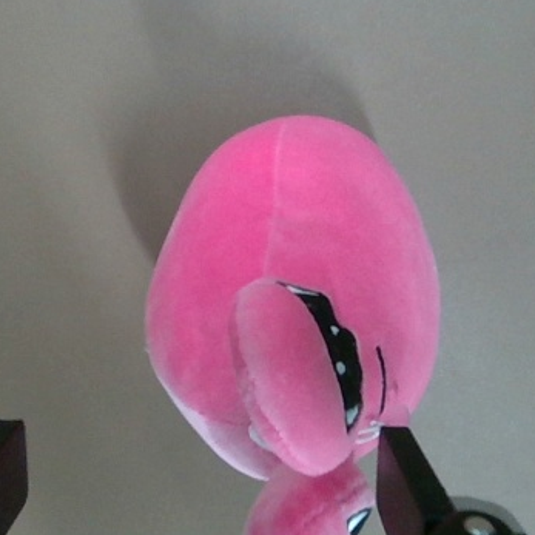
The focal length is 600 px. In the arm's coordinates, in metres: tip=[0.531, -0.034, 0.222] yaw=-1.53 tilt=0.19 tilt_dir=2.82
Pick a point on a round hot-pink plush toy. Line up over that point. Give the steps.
Round hot-pink plush toy: pixel (292, 299)
Where the gripper would land: (226, 346)
Gap right in the image ≈ 0.025 m
Gap up in the image ≈ 0.033 m
Image right, in the arm's axes = (cos(yaw), sin(yaw)) = (cos(-1.53), sin(-1.53)) = (0.041, -0.999)
Image up, in the arm's axes = (-sin(yaw), cos(yaw)) = (0.999, 0.041)
Move = gap right × image right + gap up × image up = 0.025 × (0.041, -0.999) + 0.033 × (0.999, 0.041) = (0.034, -0.024) m
New position = tip + move = (0.531, -0.034) + (0.034, -0.024) = (0.565, -0.058) m
Length of the move = √(0.034² + (-0.024)²) = 0.042 m
Lined up before moving (within 0.02 m)? 0.042 ≥ 0.02, so no
